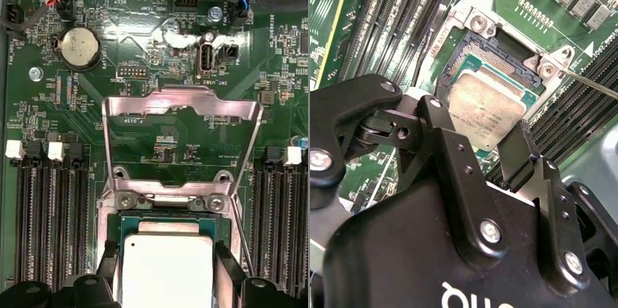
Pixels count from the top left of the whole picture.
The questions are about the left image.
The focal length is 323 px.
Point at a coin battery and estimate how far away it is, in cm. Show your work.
Pixel: (80, 47)
Opposite edges: (66, 28), (92, 67)
Span in pixels = sqrt((92 - 66)^2 + (67 - 28)^2) = 47 px
Real span ≈ 2.5 cm
Depth = focal length * real span / span in pixels = 323 * 2.5 / 47 = 17.2 cm
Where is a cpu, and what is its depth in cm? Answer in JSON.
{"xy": [167, 276], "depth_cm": 14.7}
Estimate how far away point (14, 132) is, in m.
0.173
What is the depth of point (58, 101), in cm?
17.3
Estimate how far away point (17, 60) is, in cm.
17.3
